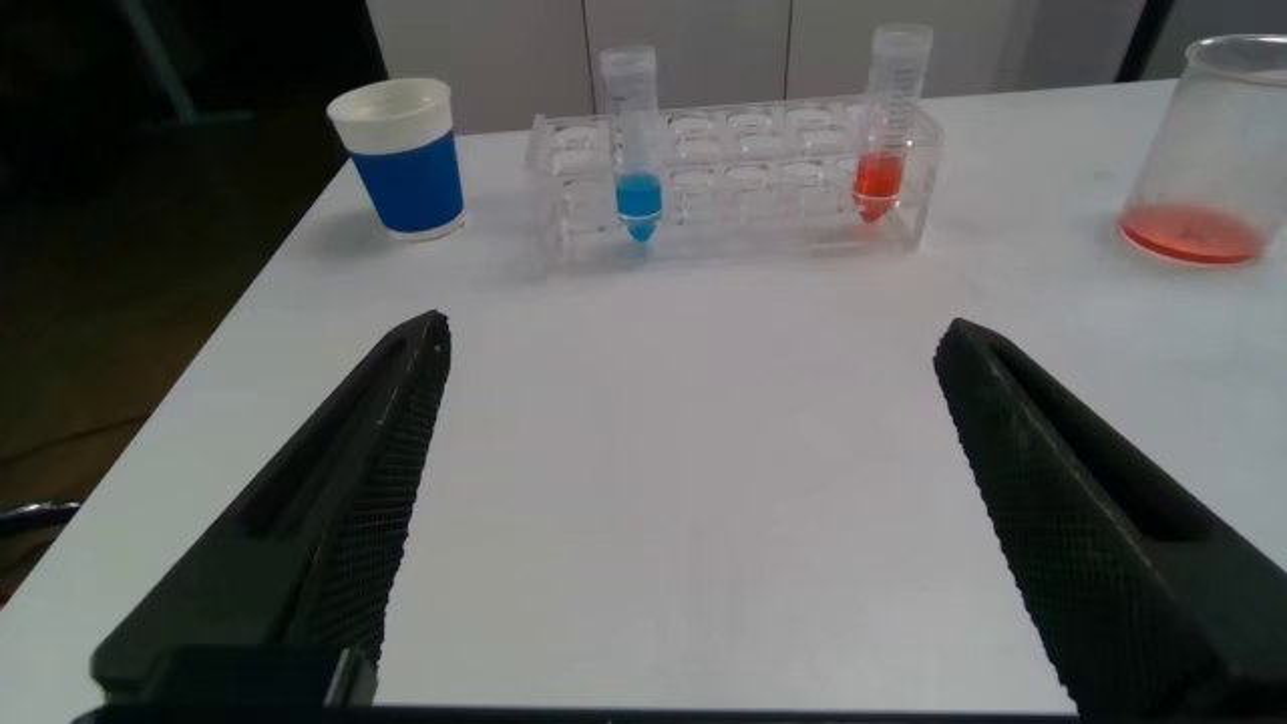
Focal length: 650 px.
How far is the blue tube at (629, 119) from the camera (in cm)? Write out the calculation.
True span ≈ 11.1 cm
Endpoints: (627, 47), (635, 242)
Apparent span = √((635 − 627)² + (242 − 47)²) = 195 px
Distance from the camera = focal length × true span / apparent span = 650 × 11.1 / 195 = 37.0 cm
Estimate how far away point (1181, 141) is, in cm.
35.0
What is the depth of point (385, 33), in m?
1.080
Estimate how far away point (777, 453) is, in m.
0.292
